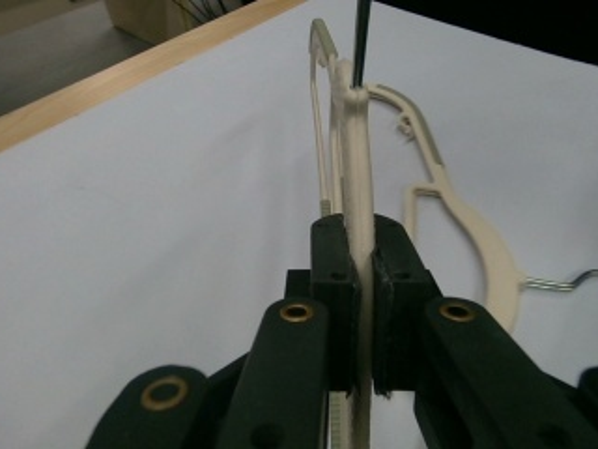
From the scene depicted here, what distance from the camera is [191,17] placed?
5.077 feet

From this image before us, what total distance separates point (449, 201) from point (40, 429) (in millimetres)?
281

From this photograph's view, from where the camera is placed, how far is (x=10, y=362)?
229mm

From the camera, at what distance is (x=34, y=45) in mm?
1757

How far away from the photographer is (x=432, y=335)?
0.066 meters

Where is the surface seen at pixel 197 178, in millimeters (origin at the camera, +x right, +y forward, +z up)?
(-80, 323, 36)

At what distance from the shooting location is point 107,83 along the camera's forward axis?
45.8cm

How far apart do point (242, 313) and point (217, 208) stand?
0.090 m

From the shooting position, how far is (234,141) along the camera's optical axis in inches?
13.86

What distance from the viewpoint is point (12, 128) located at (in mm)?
409

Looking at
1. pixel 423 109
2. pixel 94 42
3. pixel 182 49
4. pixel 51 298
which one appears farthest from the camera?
pixel 94 42

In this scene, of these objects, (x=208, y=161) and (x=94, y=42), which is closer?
(x=208, y=161)

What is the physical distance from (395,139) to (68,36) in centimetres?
198.6

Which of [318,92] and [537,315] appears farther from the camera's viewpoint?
[318,92]

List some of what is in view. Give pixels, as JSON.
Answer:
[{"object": "cream hanger", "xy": [355, 159]}]

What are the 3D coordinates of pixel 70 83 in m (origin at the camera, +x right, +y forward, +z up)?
(-0.871, 1.553, 0.538)

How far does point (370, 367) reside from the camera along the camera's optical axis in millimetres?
80

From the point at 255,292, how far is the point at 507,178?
8.40 inches
